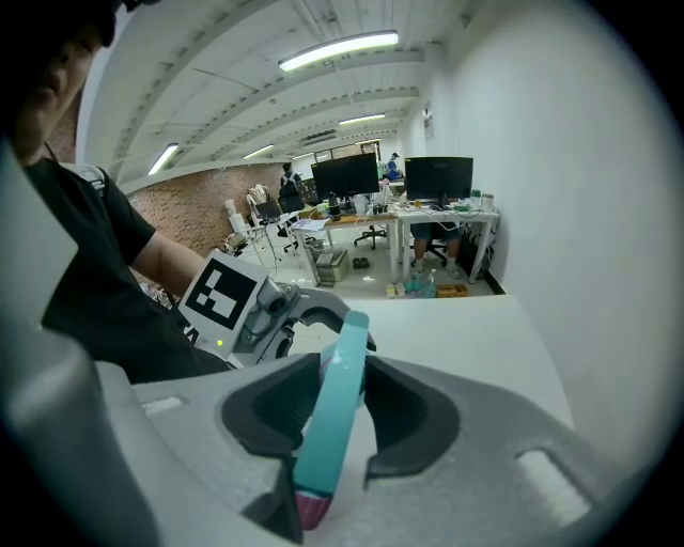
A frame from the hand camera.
Is point (314, 308) out past 0.14 m from the camera? Answer yes or no.
Yes
Is point (486, 266) at a shallower depth than point (215, 235)? Answer yes or no.
Yes
Could you figure out which of point (425, 163) and point (358, 259) is farther away?
point (358, 259)
How far apart are point (358, 259) and point (425, 163) in real space, point to point? (Unit: m)
1.34
Say which is more distant from the camera: point (308, 311) or point (383, 141).
point (383, 141)
